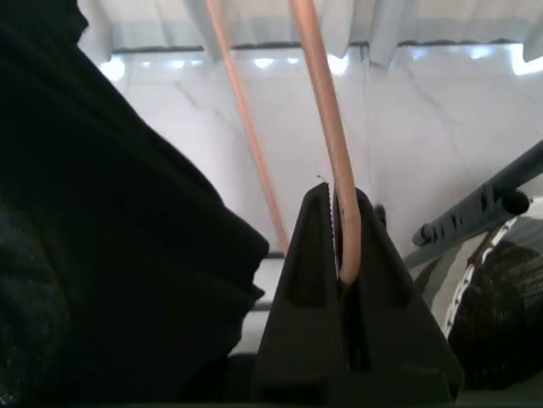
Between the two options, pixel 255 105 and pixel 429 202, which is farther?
pixel 255 105

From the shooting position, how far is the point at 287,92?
1.206 metres

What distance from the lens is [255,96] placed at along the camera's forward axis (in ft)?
3.991

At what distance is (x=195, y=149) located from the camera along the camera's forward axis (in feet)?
3.890

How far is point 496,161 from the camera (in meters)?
1.064

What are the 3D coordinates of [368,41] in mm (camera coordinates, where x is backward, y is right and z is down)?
(-1171, 316, -529)

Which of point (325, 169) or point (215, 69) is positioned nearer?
point (325, 169)

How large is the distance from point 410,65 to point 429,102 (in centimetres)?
14.6

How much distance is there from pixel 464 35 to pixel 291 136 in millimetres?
649

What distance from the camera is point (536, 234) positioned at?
2.521 feet

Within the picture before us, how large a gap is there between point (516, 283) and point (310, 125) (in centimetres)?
74.2

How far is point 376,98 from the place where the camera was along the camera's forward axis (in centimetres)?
116.4

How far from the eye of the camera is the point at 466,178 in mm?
1068

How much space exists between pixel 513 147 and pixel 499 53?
0.336 meters

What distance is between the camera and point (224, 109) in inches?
47.82

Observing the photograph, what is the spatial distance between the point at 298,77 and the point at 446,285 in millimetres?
840

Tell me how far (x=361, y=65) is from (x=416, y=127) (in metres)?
0.280

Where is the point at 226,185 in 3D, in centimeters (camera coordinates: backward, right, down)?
(-114.1, -13.3, -5.7)

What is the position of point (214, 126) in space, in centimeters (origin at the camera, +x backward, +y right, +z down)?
(-120.2, -18.0, -24.9)

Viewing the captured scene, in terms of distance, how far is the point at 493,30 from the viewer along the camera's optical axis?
110.4 cm

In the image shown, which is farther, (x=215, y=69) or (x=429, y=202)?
(x=215, y=69)
